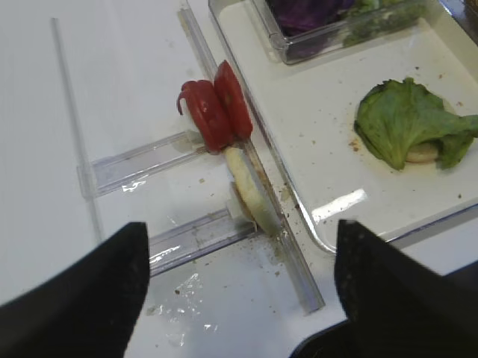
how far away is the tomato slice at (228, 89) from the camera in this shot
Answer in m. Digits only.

0.359

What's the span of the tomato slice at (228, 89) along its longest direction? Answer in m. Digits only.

0.078

